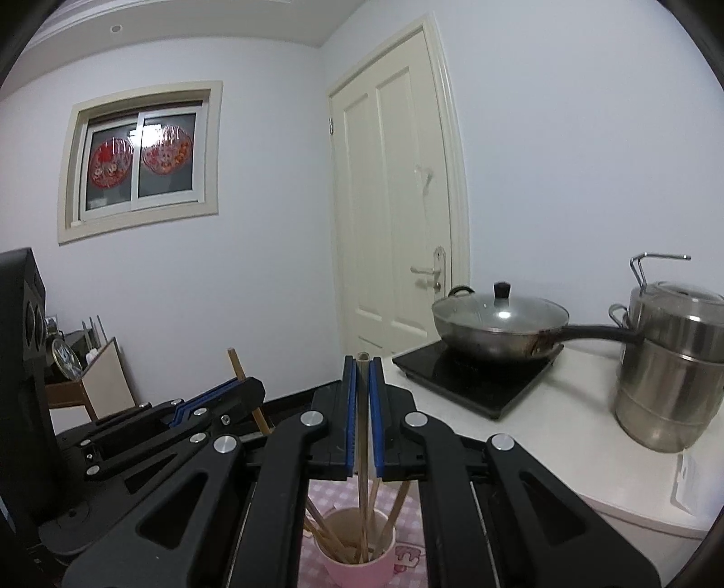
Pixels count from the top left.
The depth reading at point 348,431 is 3.1 in.
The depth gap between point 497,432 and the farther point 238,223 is 37.8 in.
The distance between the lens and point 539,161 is 22.3 in.
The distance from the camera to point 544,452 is 11.4 in.
